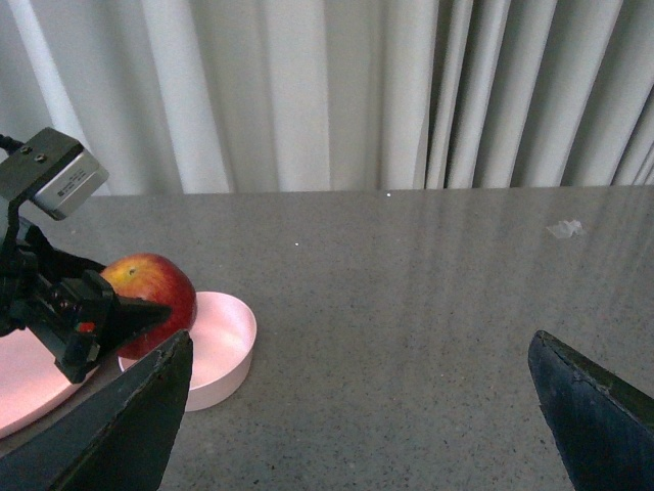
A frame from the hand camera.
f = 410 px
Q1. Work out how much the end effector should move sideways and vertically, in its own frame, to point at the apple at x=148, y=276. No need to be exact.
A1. 15 cm left, then 11 cm down

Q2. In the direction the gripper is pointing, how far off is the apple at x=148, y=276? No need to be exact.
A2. 19 cm

